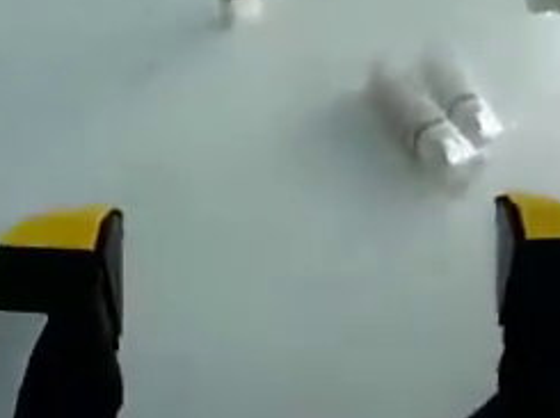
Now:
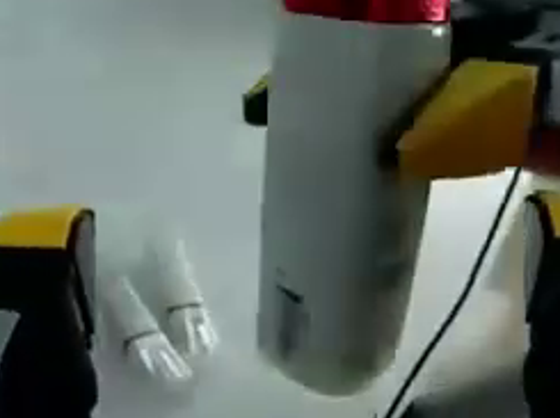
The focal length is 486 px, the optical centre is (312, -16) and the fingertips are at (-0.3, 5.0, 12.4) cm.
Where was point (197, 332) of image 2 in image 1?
[477, 119]
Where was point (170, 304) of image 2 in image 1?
[452, 98]
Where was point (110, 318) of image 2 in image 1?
[393, 118]
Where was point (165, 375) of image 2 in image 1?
[454, 158]
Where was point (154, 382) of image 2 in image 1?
[440, 172]
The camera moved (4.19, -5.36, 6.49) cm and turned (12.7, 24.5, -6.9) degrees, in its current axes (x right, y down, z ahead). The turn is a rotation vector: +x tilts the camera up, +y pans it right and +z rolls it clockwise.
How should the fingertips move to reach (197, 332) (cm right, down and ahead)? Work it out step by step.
In image 1: (477, 119)
Lens distortion: too large to triangulate
Estimated depth ≈ 25.5 cm
Right of the camera ≈ -7.6 cm
Down from the camera ≈ 23.1 cm
Offset = (right, down, depth) − fingertips = (-7.6, 23.1, 25.5) − (-0.3, 5.0, 12.4) = (-7.3, 18.1, 13.1) cm
Would the fingertips close on that exact spot? no
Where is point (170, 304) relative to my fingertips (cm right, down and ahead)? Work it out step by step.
In image 1: (452, 98)
Lens distortion: too large to triangulate
Estimated depth ≈ 27.1 cm
Right of the camera ≈ -9.8 cm
Down from the camera ≈ 22.1 cm
Offset = (right, down, depth) − fingertips = (-9.8, 22.1, 27.1) − (-0.3, 5.0, 12.4) = (-9.5, 17.1, 14.7) cm
Would the fingertips close on that exact spot? no
